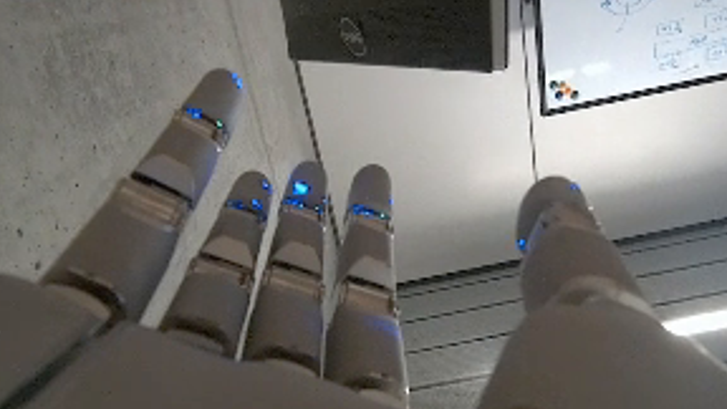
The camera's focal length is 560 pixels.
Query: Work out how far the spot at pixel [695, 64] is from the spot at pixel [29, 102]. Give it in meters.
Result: 1.974
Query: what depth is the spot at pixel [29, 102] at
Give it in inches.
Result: 23.1
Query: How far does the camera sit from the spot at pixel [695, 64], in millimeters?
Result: 1865
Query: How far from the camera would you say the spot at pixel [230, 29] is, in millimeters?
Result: 1379
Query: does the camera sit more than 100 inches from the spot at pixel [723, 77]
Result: no
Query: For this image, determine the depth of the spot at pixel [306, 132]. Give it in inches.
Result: 84.9
